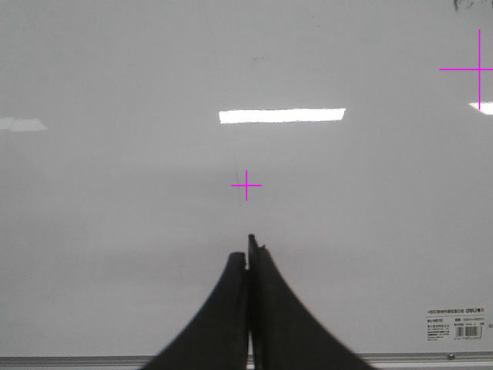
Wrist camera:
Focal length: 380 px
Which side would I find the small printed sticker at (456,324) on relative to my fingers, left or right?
Right.
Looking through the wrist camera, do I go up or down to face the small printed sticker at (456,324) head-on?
Down.
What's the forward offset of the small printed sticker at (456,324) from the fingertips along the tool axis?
Approx. 6.4 inches.
